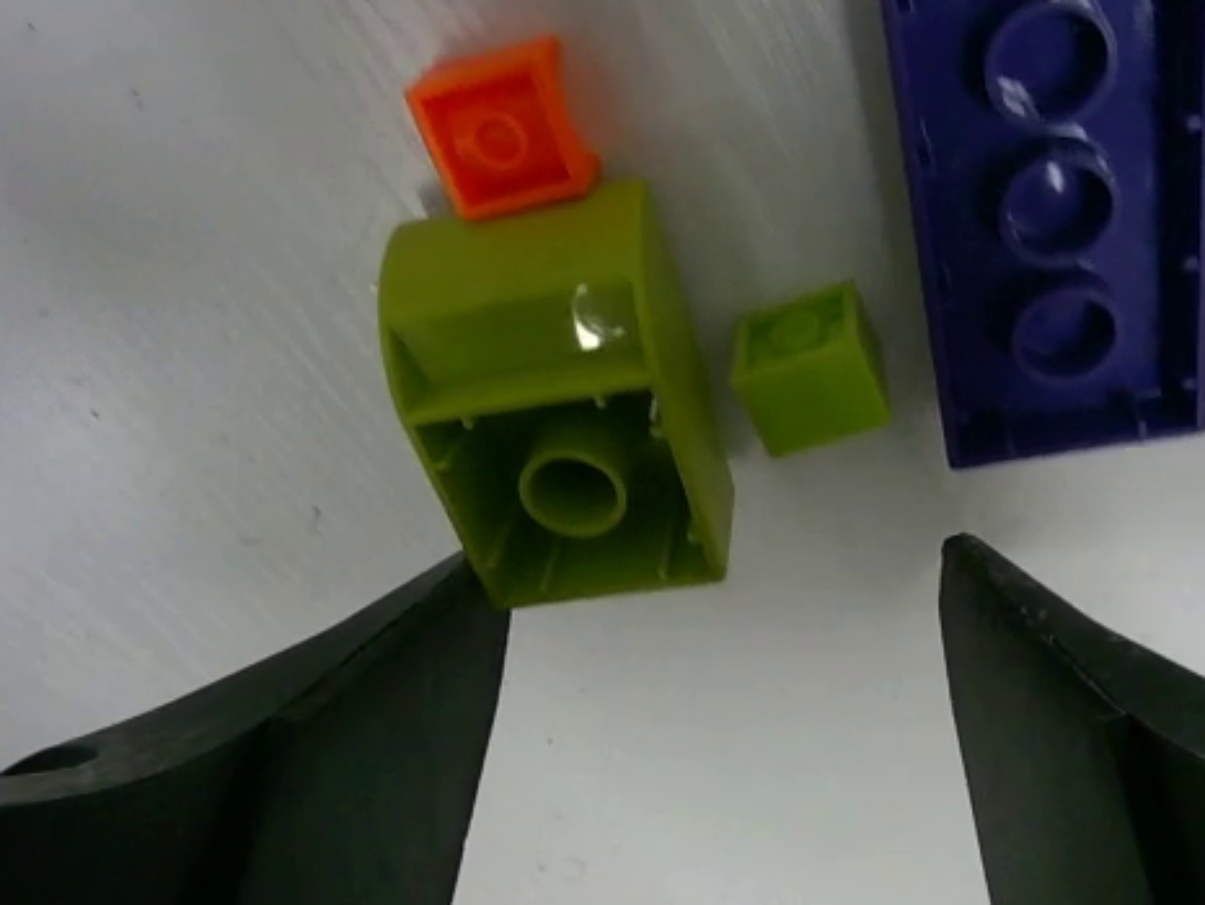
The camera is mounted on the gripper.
Question: How much is the width of the small square orange brick at x=500, y=127? Use a full sentence.
Answer: The real width of the small square orange brick at x=500, y=127 is roughly 1.7 cm.

Question: From this vantage point, how far off is the dark purple-blue flat plate? Use a full sentence.
Answer: Relative to the camera, the dark purple-blue flat plate sits at a depth of 11.0 cm.

Question: 4 cm wide hole, the small square lime-green brick at x=808, y=368 pass or not
Write 1 for yes and 0 for no.
Answer: 1

Question: The small square orange brick at x=500, y=127 and the larger lime-green curved brick at x=554, y=402: distance? Use a full sentence.
Answer: Measured point to point, the small square orange brick at x=500, y=127 and the larger lime-green curved brick at x=554, y=402 are 3.2 cm apart.

Question: If you measured straight from the dark purple-blue flat plate at x=1051, y=169 to the small square lime-green brick at x=808, y=368 with a ruler, what would you get? Use a full sentence.
Answer: Taking depth into account, the dark purple-blue flat plate and the small square lime-green brick at x=808, y=368 are 3.5 cm apart.

